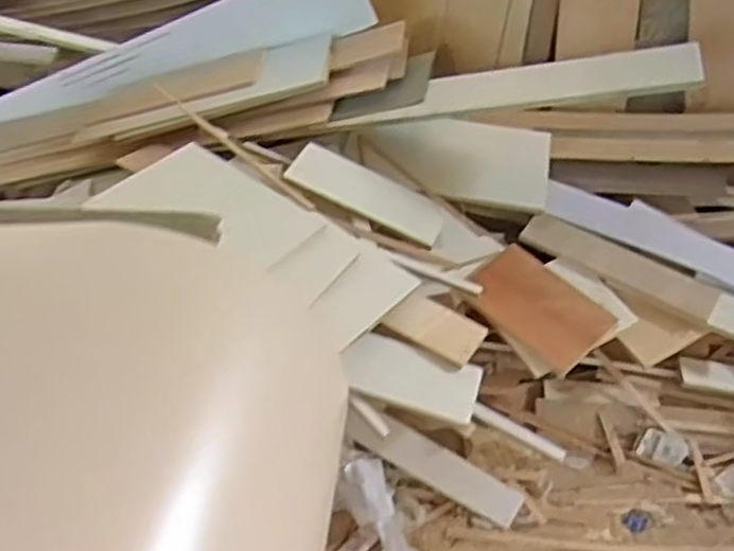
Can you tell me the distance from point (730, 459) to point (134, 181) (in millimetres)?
1372

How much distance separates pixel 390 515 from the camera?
142.0 centimetres

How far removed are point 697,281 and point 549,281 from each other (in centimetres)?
34.7

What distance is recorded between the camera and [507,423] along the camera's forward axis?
1567 mm

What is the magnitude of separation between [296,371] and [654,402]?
0.911 meters

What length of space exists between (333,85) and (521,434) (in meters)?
0.971

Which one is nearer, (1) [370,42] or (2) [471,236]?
(2) [471,236]

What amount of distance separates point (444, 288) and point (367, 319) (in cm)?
18.1

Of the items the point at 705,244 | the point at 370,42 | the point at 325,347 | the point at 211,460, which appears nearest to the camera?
the point at 211,460

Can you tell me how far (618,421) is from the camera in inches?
62.35

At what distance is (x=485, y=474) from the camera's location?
1.479m

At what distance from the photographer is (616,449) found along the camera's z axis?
1.535 metres

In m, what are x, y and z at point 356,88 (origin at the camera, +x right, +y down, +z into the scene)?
(-0.025, -0.470, 1.877)

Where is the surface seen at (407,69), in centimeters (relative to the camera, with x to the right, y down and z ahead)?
(10.4, -52.7, 191.0)

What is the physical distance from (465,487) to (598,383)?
1.304ft

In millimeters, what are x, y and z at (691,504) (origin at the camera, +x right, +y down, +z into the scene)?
(645, 457, 1486)

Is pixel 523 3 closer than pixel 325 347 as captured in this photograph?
No

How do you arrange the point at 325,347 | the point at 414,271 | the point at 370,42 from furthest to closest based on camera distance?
the point at 370,42 → the point at 414,271 → the point at 325,347

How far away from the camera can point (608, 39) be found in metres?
2.044

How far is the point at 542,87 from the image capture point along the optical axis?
5.875ft

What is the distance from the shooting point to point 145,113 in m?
1.896

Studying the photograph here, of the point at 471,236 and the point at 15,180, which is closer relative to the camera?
the point at 471,236

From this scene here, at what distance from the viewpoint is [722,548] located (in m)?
1.418
